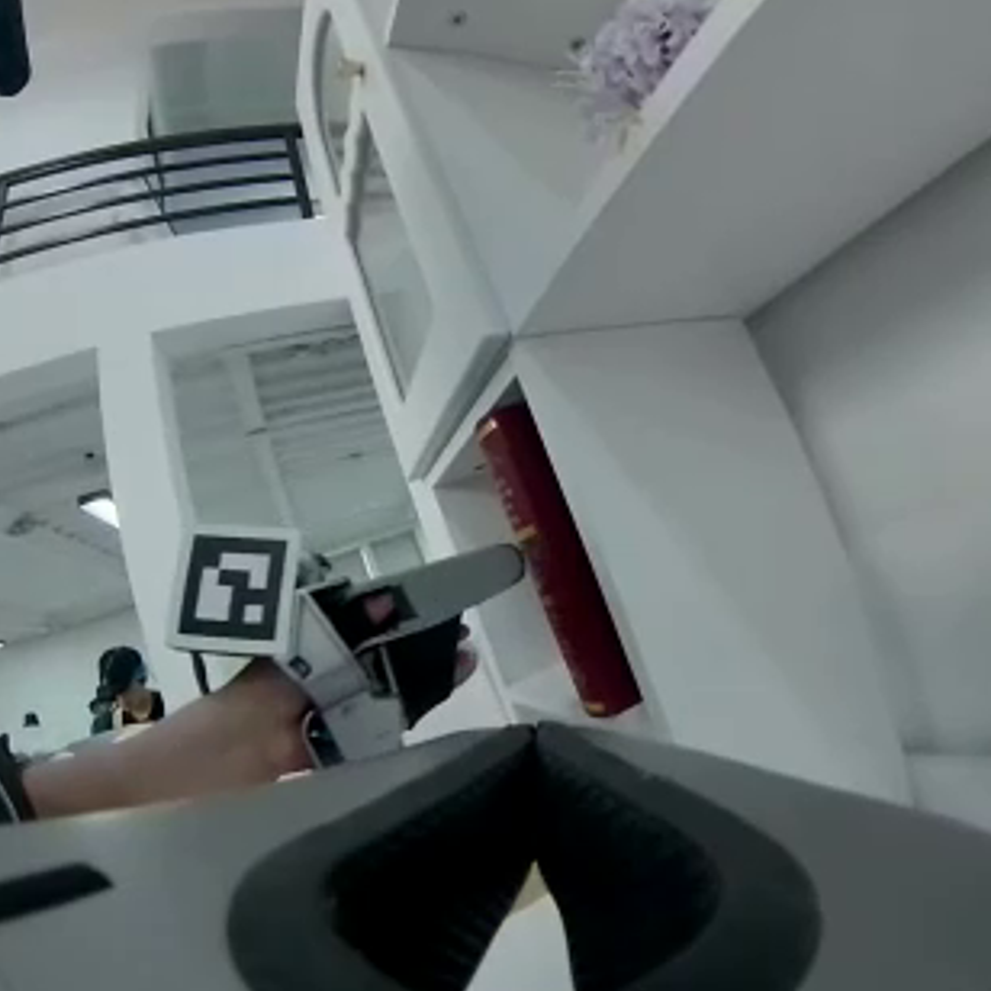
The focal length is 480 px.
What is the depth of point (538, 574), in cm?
32.3
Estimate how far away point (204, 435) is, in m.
2.418
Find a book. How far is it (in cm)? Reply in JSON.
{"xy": [567, 564], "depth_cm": 31.7}
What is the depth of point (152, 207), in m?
1.722
